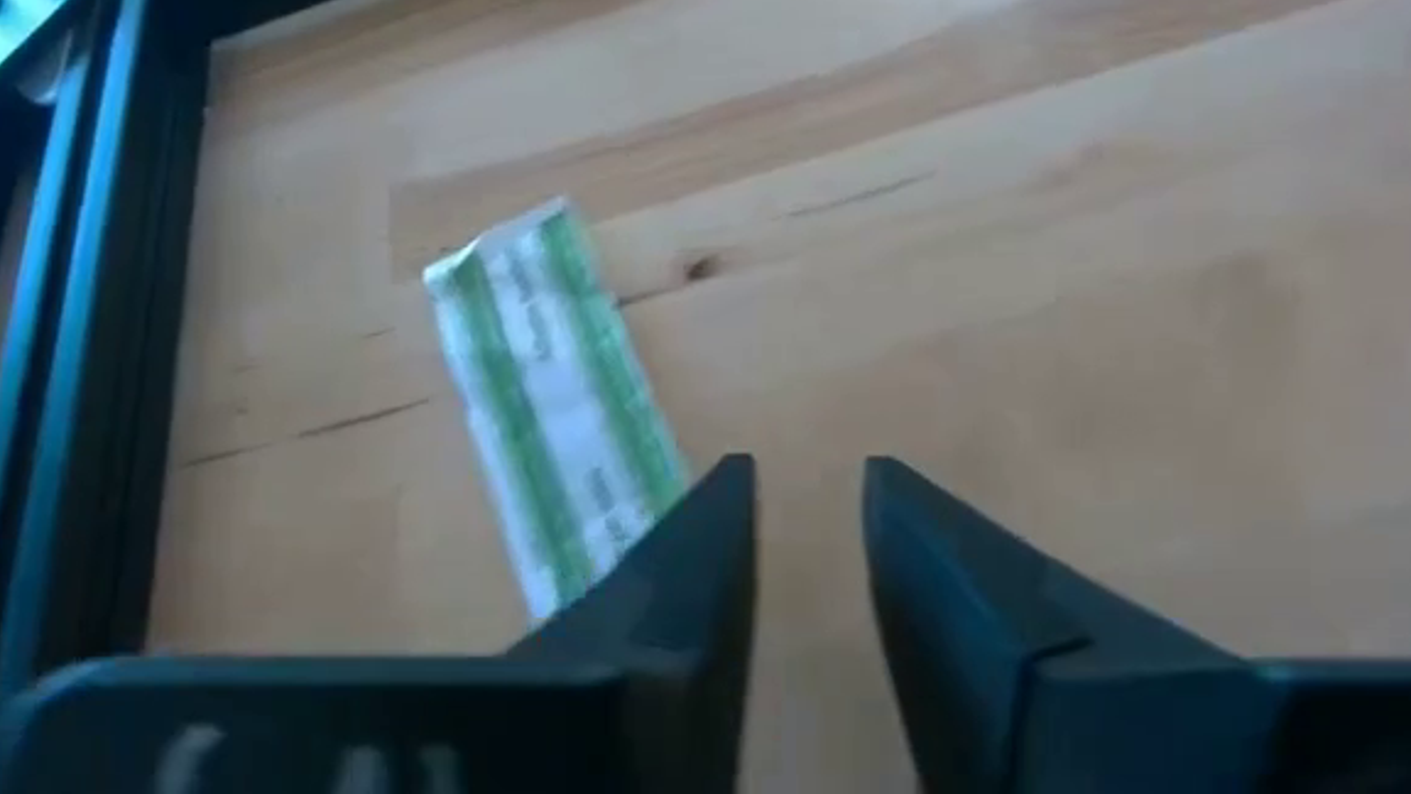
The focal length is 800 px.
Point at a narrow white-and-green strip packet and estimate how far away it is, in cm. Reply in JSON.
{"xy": [581, 461], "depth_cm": 14.2}
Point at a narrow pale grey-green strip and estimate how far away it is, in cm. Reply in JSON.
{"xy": [549, 513], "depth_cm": 13.9}
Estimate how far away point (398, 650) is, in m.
0.139
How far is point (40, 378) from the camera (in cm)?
15.5
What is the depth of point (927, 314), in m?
0.139
